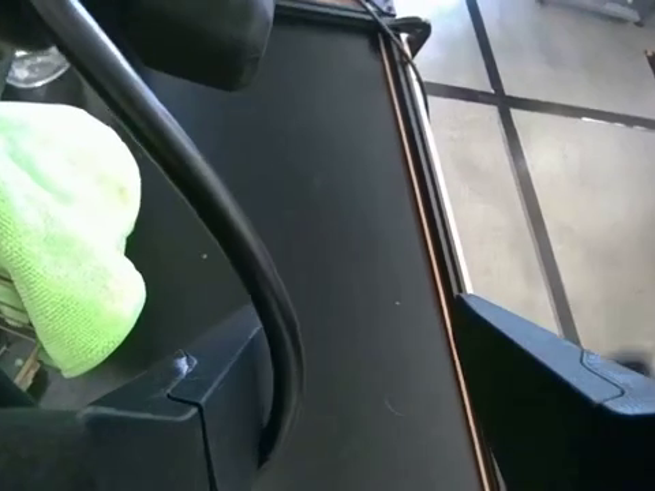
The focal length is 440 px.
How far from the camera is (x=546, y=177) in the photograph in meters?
1.833

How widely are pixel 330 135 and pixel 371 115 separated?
0.070m

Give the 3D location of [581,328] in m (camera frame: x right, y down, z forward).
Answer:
(0.957, 0.310, 1.643)

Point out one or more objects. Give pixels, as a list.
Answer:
- held towel (53, 232)

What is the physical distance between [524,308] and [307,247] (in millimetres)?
1350

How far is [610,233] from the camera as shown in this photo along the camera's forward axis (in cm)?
185.7

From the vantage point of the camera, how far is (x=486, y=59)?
195.3 centimetres

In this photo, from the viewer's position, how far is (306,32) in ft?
1.852

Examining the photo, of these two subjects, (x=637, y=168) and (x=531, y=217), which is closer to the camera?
(x=531, y=217)

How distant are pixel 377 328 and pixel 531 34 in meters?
2.197

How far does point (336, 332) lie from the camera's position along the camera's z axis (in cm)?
45.2

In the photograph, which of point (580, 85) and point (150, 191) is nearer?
point (150, 191)

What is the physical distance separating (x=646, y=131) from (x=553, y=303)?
1211 millimetres

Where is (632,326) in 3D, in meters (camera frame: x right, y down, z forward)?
(1.215, 0.323, 1.731)

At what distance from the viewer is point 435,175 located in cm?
54.9

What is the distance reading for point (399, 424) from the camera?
0.445 meters

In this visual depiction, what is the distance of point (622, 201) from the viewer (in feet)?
6.394

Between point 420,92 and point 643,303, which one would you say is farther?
point 643,303
